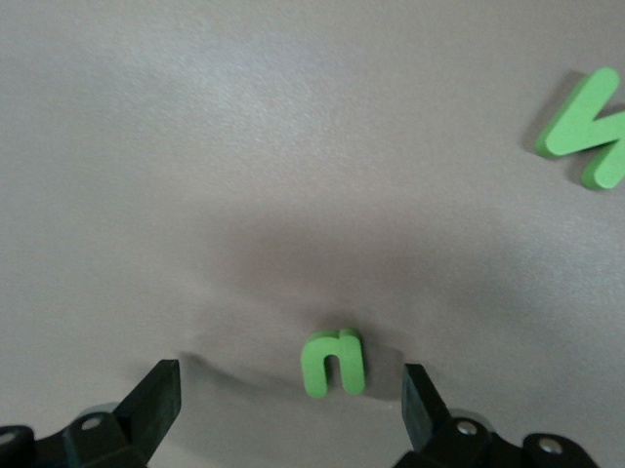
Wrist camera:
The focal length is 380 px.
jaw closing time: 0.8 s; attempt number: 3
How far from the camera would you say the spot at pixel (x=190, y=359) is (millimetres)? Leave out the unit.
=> 154
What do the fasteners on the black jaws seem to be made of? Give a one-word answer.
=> Metal
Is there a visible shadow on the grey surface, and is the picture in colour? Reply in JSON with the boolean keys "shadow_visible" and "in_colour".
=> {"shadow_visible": true, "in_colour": true}
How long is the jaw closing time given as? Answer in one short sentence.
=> The jaw closing time is 0.8 s.
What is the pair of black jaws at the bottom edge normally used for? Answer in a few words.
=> Gripping and picking things up
